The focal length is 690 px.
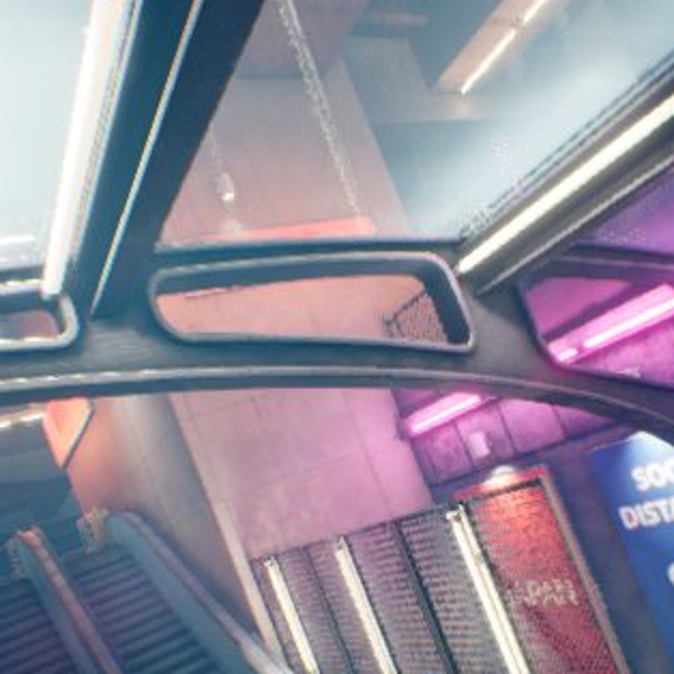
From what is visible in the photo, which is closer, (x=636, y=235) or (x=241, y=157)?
(x=636, y=235)

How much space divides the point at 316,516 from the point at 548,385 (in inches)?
305

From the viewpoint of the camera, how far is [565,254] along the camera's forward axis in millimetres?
6199

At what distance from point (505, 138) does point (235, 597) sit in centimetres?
1510

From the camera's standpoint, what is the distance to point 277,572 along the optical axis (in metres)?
10.3

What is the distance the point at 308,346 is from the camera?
4.68 m

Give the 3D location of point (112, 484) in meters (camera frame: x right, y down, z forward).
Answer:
(-5.61, 3.84, 17.65)

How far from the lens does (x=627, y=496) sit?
9264 millimetres

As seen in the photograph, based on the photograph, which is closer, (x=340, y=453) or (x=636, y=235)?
(x=636, y=235)

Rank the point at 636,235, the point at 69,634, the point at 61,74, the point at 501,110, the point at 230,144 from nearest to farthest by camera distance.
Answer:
the point at 636,235 → the point at 69,634 → the point at 61,74 → the point at 230,144 → the point at 501,110

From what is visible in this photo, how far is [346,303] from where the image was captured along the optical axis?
14354 mm

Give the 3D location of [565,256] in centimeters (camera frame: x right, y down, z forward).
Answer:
(207, -69, 619)

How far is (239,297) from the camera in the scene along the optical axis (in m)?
13.3

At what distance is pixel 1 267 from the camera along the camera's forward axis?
398cm

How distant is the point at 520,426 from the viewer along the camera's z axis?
11.0 meters

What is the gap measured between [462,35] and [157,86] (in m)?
15.8

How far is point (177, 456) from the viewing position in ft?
41.3

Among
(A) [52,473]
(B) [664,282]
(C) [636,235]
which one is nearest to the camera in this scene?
(B) [664,282]

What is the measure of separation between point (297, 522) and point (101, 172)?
31.7ft

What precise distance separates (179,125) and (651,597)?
9.45 meters

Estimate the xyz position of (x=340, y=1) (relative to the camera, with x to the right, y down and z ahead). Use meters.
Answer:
(0.16, -6.07, 14.06)

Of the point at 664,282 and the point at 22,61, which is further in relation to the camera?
the point at 22,61

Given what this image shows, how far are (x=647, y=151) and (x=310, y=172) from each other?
1143 cm
